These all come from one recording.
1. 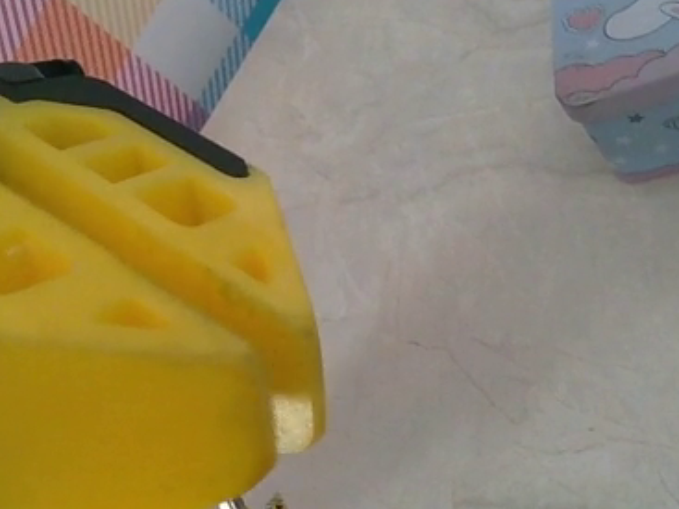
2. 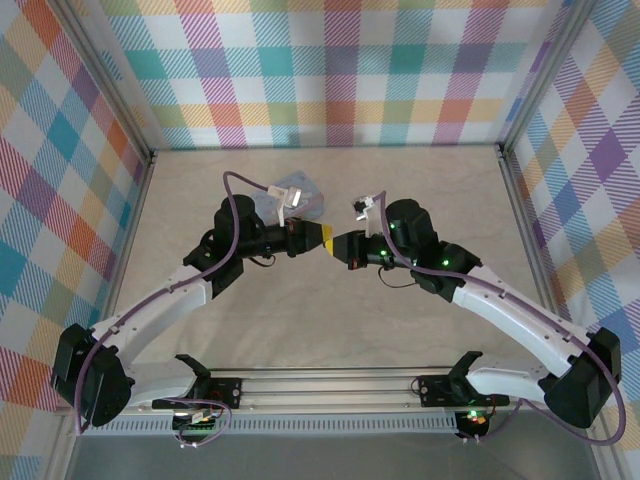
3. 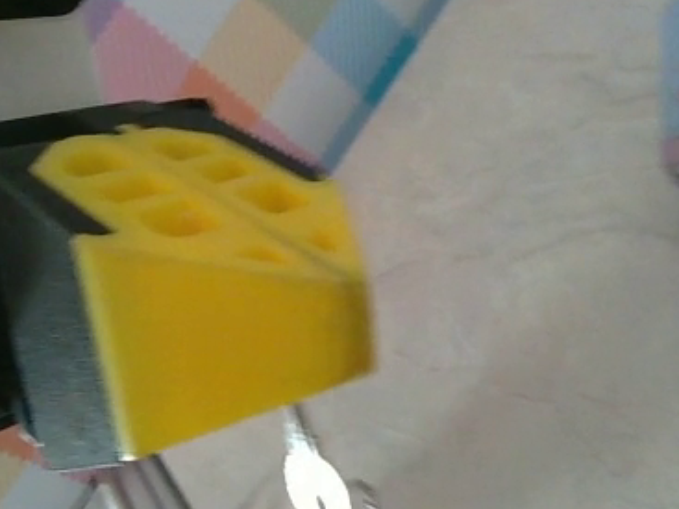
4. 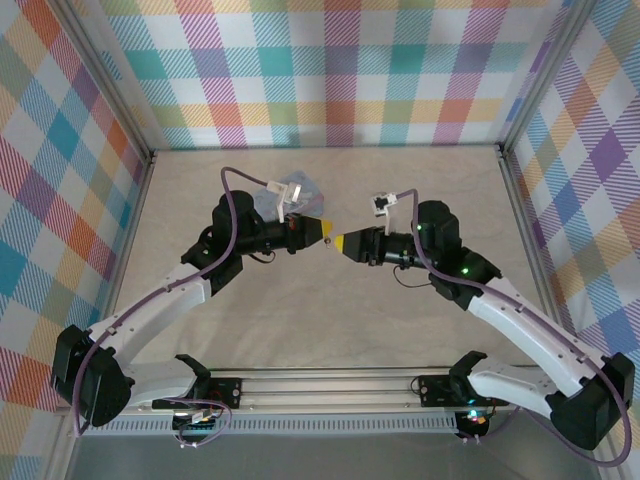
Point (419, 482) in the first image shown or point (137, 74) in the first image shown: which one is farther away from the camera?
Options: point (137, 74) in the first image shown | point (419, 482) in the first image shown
point (137, 74) in the first image shown
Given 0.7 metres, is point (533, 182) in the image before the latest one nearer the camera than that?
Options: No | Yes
Yes
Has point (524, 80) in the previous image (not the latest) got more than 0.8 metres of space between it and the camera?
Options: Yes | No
No
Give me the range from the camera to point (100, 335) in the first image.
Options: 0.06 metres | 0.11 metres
0.06 metres
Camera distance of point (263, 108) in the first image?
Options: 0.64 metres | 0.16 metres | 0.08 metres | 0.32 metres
0.64 metres
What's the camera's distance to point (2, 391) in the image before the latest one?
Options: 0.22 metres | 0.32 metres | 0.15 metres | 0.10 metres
0.15 metres
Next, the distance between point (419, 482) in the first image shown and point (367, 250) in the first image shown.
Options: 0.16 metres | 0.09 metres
0.16 metres
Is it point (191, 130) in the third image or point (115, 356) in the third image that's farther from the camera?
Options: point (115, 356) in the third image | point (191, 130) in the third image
point (191, 130) in the third image
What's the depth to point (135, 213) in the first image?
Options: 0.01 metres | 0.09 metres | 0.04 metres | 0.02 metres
0.09 metres
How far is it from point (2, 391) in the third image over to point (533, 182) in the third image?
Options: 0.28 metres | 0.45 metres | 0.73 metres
0.45 metres
